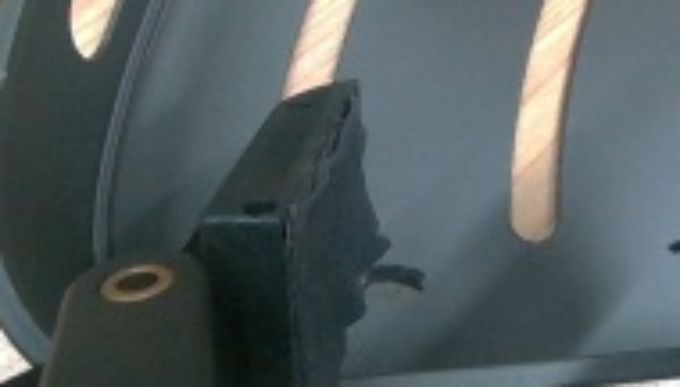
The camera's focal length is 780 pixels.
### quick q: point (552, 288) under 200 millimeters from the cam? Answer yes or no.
Yes.

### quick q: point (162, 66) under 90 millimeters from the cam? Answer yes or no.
No.

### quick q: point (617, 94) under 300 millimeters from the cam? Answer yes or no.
Yes.

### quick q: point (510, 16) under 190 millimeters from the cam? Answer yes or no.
Yes.

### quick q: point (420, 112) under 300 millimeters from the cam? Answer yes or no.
Yes.

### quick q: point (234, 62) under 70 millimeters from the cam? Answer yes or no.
No.

